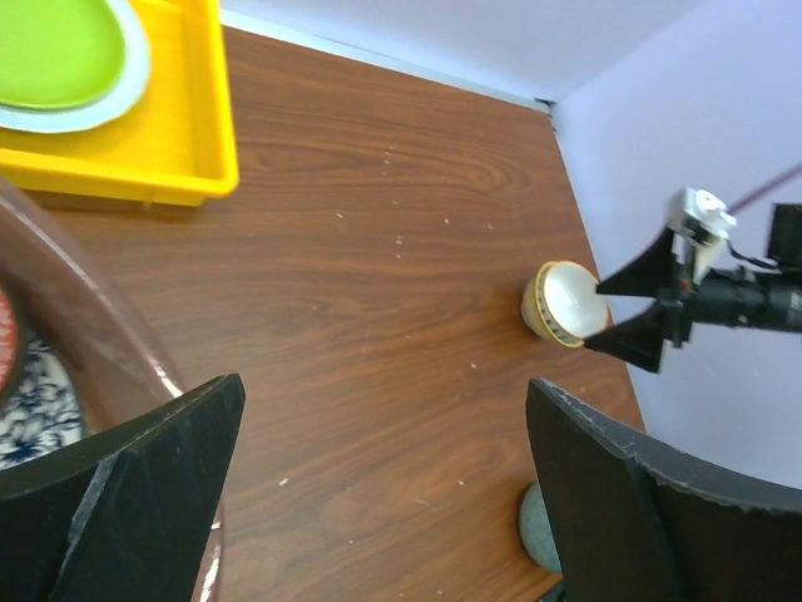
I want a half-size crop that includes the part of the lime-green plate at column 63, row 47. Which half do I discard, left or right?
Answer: Right
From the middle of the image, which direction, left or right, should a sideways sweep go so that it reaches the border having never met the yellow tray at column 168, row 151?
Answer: Right
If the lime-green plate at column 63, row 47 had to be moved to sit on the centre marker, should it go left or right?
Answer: Right
